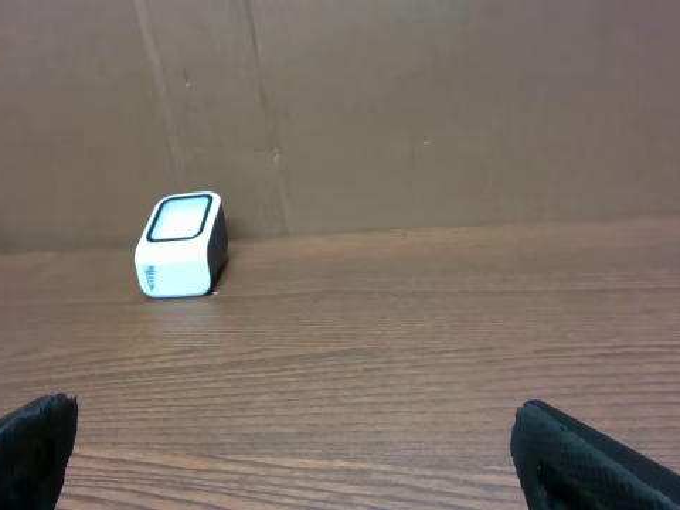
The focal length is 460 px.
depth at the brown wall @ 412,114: 22.1 in
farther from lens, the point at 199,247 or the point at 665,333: The point at 199,247
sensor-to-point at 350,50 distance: 21.0 in
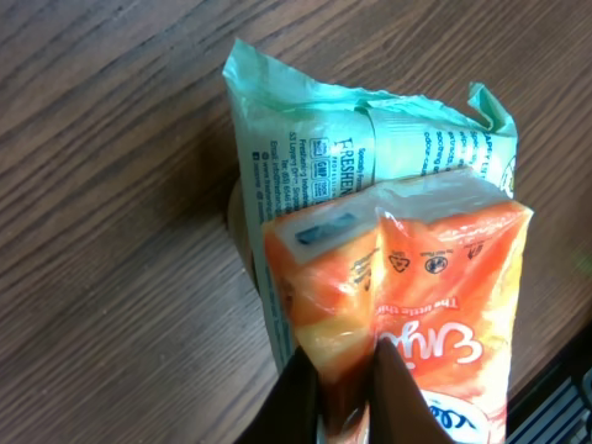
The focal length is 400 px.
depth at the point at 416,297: 3.4 in
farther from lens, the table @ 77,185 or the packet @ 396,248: The table
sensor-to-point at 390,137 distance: 3.4 in
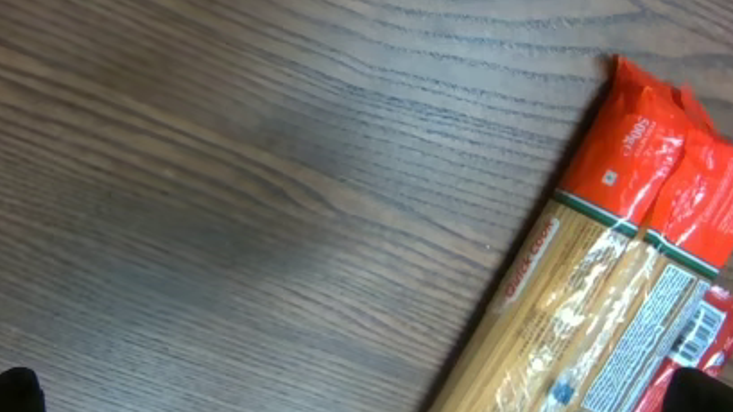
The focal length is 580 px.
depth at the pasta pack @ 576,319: 10.2 in
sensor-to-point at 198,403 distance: 11.0 in
